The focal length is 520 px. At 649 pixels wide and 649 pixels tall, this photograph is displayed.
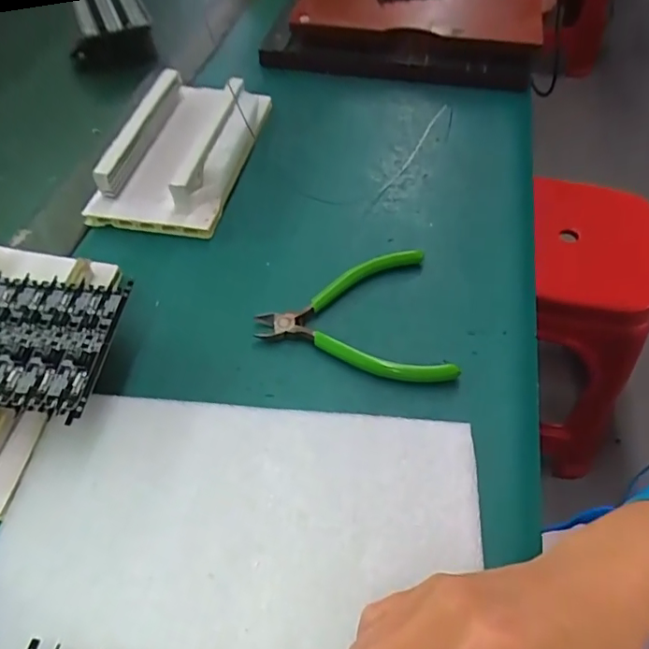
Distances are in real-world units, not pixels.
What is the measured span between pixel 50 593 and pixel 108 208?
250 millimetres

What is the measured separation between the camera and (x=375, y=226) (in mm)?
371

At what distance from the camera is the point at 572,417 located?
88.3 centimetres

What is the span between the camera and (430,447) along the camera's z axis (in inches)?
10.27

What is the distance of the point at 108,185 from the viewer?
362 millimetres

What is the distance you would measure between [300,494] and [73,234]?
9.63 inches

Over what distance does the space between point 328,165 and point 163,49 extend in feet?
0.98

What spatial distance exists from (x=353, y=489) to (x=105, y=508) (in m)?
0.12

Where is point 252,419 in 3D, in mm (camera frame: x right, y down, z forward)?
(-38, 49, 270)

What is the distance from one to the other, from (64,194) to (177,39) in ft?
0.97

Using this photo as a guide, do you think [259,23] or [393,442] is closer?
[393,442]

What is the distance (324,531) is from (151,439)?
9.7cm

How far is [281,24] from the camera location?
514mm

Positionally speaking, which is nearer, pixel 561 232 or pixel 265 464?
pixel 265 464

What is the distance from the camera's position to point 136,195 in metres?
0.38

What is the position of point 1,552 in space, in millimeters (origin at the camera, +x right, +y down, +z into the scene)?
(-143, 101, 230)

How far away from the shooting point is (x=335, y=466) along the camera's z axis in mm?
256

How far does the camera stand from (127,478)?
0.823 feet

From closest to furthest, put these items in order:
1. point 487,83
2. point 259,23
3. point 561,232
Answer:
point 487,83
point 259,23
point 561,232

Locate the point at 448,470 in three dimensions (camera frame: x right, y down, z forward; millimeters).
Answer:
(60, 71, 254)

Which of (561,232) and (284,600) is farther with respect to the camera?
(561,232)

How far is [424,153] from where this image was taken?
1.392 feet

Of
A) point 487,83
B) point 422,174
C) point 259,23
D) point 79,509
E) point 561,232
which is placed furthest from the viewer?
point 561,232
